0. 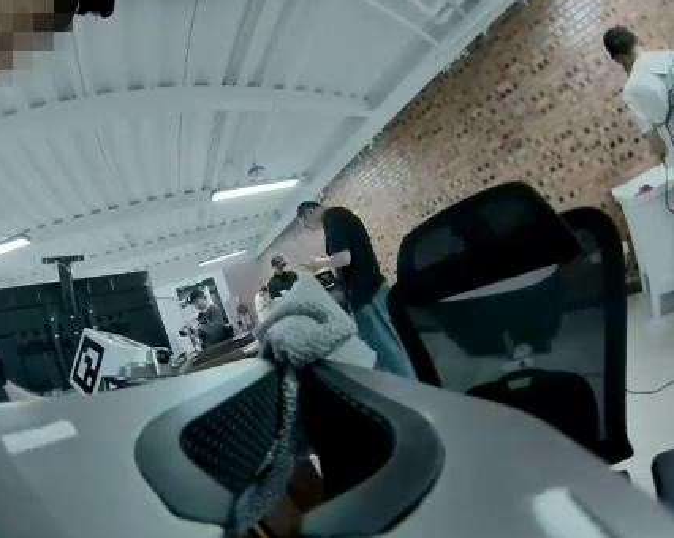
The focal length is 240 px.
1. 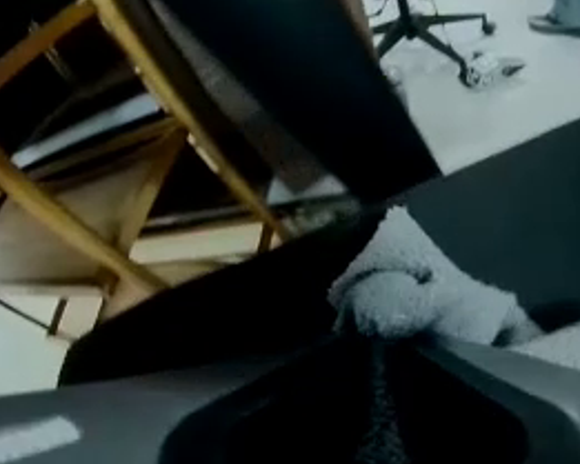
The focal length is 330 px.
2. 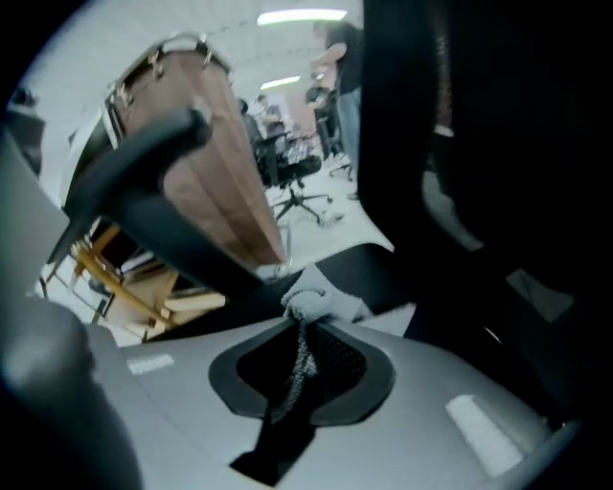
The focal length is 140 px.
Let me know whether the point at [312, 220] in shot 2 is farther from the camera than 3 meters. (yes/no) no
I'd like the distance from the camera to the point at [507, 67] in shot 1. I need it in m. Roughly 0.90 meters.
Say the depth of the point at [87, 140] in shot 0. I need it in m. 1.16 meters from the camera.
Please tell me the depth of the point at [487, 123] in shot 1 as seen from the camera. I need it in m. It's about 0.86 meters away.
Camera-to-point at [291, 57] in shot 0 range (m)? It's roughly 1.54 meters from the lens.
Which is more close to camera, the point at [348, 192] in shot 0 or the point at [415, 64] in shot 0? The point at [415, 64] in shot 0 is nearer.
